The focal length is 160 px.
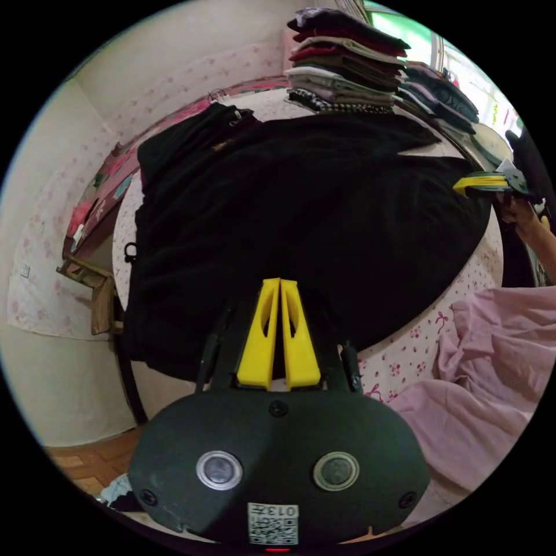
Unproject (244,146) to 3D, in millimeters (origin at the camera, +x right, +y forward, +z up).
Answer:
(-83, 292, 309)

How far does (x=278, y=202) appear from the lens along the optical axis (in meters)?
0.23

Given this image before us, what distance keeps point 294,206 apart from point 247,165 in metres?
0.13

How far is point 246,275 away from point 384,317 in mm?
189

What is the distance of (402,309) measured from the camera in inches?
7.37

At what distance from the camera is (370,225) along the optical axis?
0.706 feet

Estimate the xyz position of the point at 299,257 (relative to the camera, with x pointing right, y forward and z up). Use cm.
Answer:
(2.5, 20.9, 3.2)

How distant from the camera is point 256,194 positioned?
23.3cm

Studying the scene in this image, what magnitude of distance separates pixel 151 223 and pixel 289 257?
28.1 cm

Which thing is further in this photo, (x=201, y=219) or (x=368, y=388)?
(x=201, y=219)

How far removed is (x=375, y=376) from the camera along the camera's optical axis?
0.18 metres

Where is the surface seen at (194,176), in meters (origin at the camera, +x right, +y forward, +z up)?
(-0.176, 0.264, 0.214)

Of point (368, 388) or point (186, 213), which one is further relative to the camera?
point (186, 213)

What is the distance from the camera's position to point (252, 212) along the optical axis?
22.8 centimetres

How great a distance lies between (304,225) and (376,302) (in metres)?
0.14

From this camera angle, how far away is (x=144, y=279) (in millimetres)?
212

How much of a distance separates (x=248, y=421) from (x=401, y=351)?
237mm

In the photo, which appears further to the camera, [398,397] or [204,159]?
[204,159]

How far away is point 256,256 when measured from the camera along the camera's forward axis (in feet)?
0.70

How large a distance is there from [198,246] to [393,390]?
0.36 m

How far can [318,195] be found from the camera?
0.23 m
